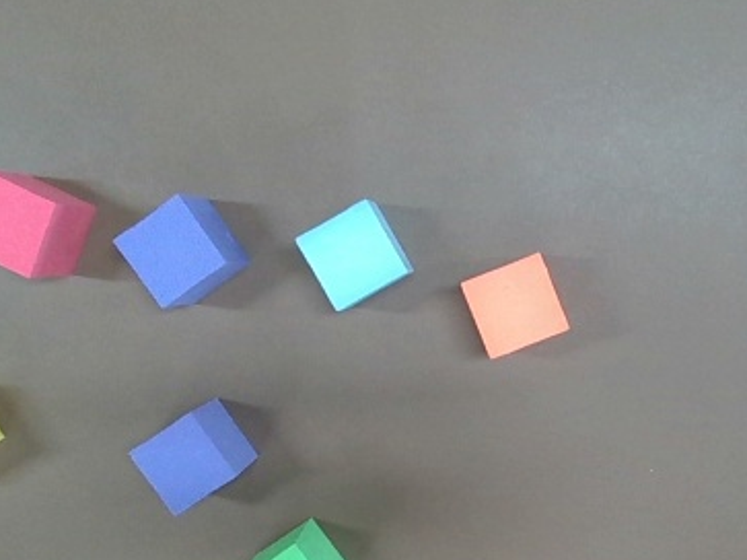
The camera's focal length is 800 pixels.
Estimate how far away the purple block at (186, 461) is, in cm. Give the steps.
Real size: about 7.6 cm
Edge pixels: (152, 485), (237, 428)
Apparent size = sqrt((237 - 152)^2 + (485 - 428)^2) = 102 px
Depth = focal length * real size / apparent size = 800 * 7.6 / 102 = 59.6 cm
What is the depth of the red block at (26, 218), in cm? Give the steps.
Real size: about 7.1 cm
Edge pixels: (10, 269), (39, 179)
Apparent size = sqrt((39 - 10)^2 + (269 - 179)^2) = 95 px
Depth = focal length * real size / apparent size = 800 * 7.1 / 95 = 59.8 cm
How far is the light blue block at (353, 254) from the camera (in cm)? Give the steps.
Real size: about 6.3 cm
Edge pixels: (317, 275), (392, 233)
Apparent size = sqrt((392 - 317)^2 + (275 - 233)^2) = 86 px
Depth = focal length * real size / apparent size = 800 * 6.3 / 86 = 58.6 cm
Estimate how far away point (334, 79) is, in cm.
60.7
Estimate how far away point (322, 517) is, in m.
0.669
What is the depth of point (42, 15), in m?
0.602
